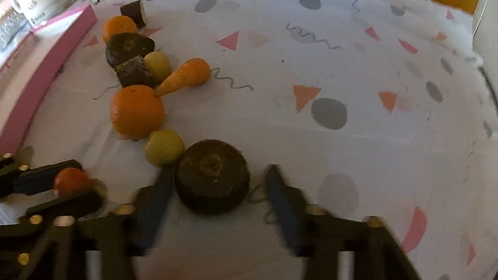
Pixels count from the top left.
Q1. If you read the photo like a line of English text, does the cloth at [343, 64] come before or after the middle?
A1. After.

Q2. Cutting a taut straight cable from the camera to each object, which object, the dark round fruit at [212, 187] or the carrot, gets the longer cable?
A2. The carrot.

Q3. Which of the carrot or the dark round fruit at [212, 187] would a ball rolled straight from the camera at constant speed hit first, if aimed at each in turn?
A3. The dark round fruit.

